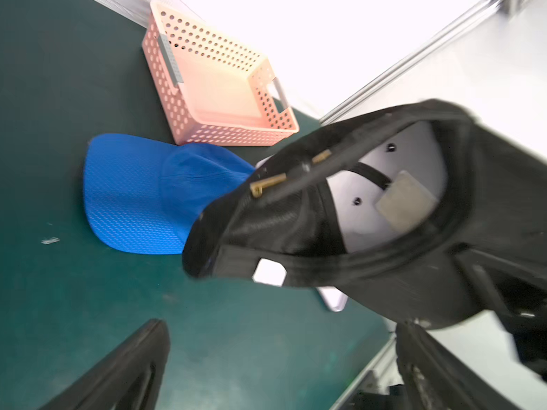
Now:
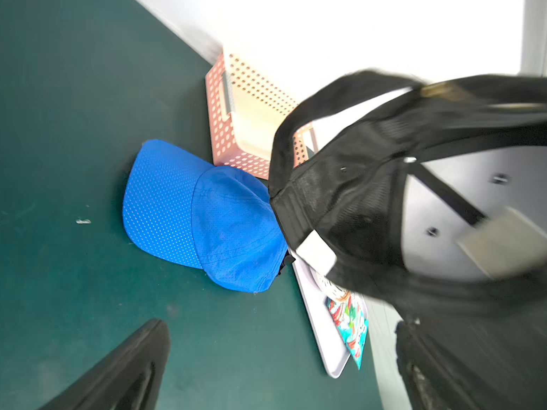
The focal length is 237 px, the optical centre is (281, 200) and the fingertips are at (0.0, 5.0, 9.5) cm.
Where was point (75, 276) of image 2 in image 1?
[61, 294]
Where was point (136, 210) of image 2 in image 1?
[103, 215]
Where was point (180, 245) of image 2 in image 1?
[160, 237]
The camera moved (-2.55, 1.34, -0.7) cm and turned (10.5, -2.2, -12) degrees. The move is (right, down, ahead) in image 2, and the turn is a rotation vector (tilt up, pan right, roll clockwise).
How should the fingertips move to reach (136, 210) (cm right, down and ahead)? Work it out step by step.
Match in image 1: (103, 215)
Lens distortion: small
With the camera's turn undone = (103, 215) rotated by (-10.5, 2.2, 12) degrees = (111, 222)
Shift in x = 111 − 136 = -25 px
Pixels from centre = 111 − 281 = -170 px
Depth = (focal length × move right − pixels from centre × move ahead) / shift = (237 × (-2.55) − (-170) × (-0.7)) / (-25) = (-604.35 − 119) / (-25) = -723.35 / (-25) = 28.9 cm
Right of the camera = (x − centre x) × depth / focal length = (136 − 281) × 28.9 / 237 = -17.7 cm
Down from the camera = (y − centre y) × depth / focal length = (210 − 200) × 28.9 / 237 = 1.2 cm
From the fingertips = (right, down, depth) − fingertips = (-17.7, 1.2, 28.9) − (0.0, 5.0, 9.5) = (-17.7, -3.8, 19.4) cm
Between the fingers? no
